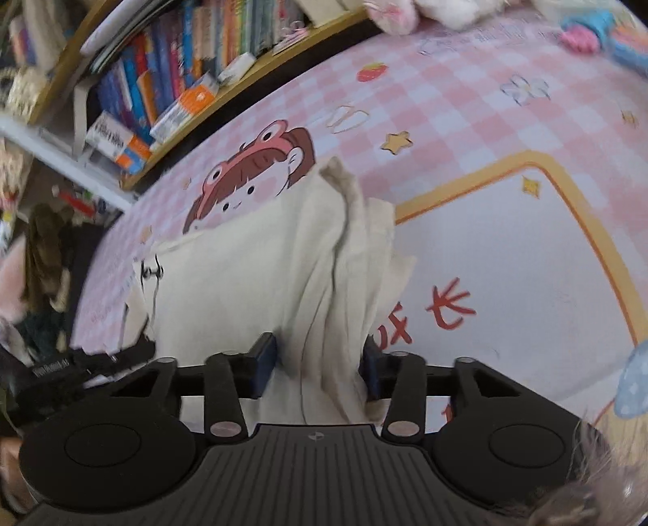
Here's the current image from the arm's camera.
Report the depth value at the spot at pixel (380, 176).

From where the picture was taken, the spot at pixel (380, 176) is about 21.6 cm away.

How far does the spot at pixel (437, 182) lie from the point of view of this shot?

In camera coordinates, the spot at pixel (437, 182) has a depth of 18.5 cm.

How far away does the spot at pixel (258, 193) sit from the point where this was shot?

The spot at pixel (258, 193) appears at a camera distance of 29.4 cm.

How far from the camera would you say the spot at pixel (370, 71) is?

The distance from the camera to the spot at pixel (370, 71) is 29.0 cm.

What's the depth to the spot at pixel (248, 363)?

The picture puts the spot at pixel (248, 363) at a depth of 9.8 cm.

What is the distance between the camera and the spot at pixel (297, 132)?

The spot at pixel (297, 132) is at a depth of 30.6 cm.

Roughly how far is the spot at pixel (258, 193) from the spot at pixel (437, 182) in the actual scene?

From the spot at pixel (258, 193) to the spot at pixel (437, 182) it is 17.6 cm.

